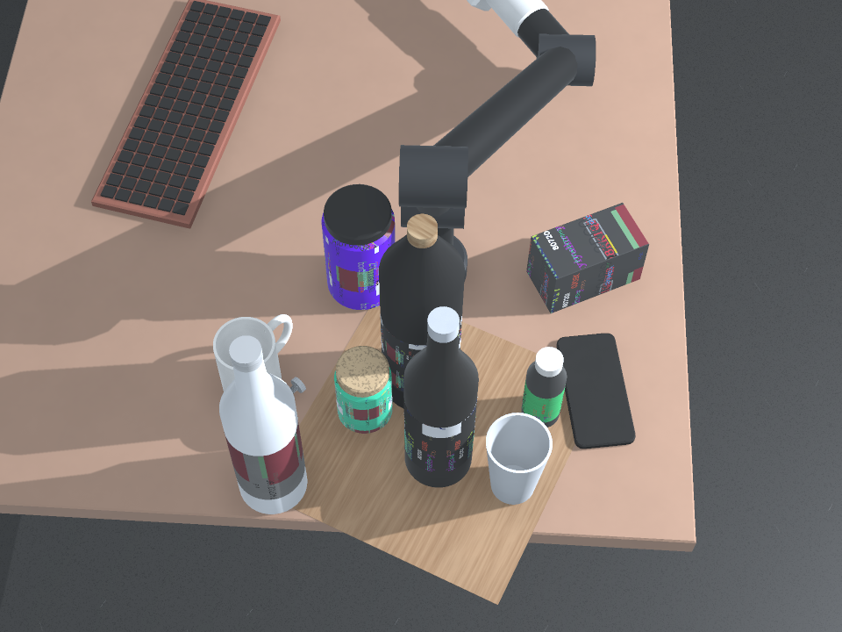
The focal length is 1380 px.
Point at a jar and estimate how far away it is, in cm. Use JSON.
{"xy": [356, 243], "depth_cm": 152.9}
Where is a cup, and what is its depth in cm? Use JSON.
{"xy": [517, 452], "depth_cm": 152.2}
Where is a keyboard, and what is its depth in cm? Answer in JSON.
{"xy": [187, 113], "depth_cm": 178.6}
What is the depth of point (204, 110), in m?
1.787
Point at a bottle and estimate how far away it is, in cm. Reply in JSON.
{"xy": [439, 405], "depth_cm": 136.9}
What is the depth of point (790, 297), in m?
2.615
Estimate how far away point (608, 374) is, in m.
1.599
